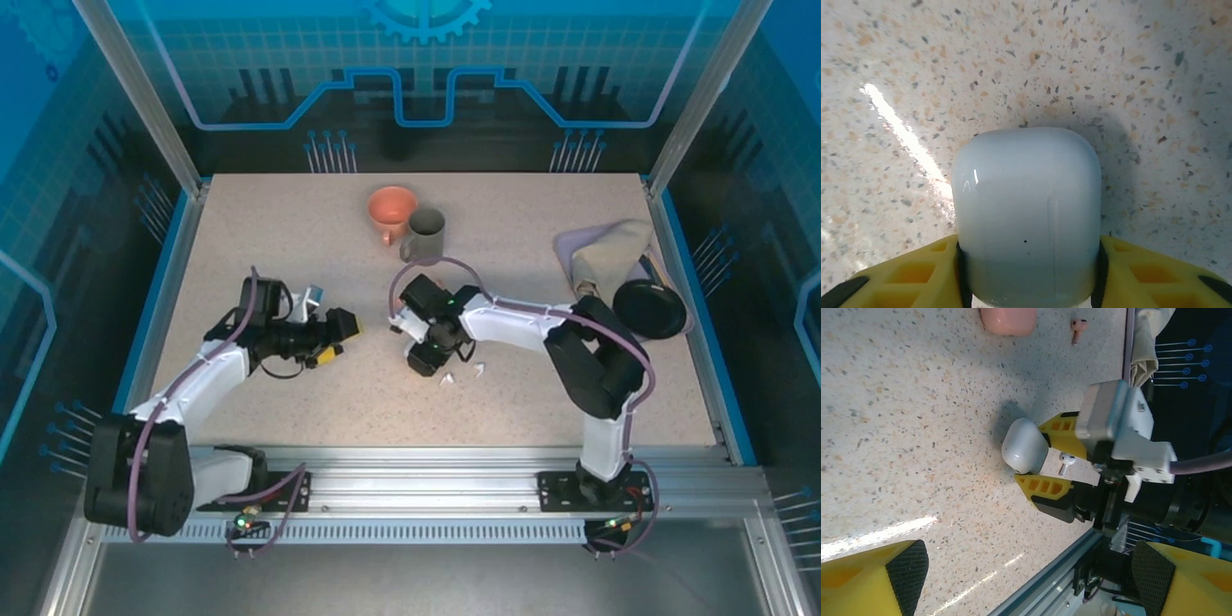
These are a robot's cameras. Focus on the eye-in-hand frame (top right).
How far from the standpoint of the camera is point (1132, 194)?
9.9 cm

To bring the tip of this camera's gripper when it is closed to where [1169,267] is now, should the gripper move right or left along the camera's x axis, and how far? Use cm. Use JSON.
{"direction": "right", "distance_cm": 3.6}

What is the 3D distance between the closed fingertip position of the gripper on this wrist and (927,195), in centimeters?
4.8

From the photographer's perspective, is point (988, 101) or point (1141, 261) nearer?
point (1141, 261)

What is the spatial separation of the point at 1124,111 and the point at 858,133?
10.5 cm

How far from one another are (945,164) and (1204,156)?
0.101 metres

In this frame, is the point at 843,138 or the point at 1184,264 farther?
the point at 843,138

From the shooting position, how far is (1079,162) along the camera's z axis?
6.8cm

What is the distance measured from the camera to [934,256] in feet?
0.240

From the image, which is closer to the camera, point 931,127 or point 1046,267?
point 1046,267

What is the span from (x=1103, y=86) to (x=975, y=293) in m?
0.083

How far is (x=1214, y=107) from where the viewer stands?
0.092 metres

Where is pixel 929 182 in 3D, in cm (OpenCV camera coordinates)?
(-4.0, 1.1, 10.3)

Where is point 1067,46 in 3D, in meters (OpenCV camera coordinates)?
(0.015, -0.040, 0.091)

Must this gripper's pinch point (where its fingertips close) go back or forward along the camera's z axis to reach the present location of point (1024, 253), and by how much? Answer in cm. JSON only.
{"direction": "back", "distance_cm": 2.2}

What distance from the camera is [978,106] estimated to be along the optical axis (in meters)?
0.096

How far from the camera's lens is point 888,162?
0.335 ft

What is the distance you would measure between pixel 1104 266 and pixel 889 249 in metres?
0.092

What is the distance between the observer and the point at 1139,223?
10.1 cm

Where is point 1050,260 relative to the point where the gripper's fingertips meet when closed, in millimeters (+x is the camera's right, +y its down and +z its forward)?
(5, -5, -22)

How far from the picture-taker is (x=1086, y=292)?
7.5cm

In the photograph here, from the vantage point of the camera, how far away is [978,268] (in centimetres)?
7.4

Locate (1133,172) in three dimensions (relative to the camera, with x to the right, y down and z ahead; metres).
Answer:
(0.042, 0.006, 0.098)

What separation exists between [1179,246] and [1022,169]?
0.080 metres

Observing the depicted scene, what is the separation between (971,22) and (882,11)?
0.110 feet
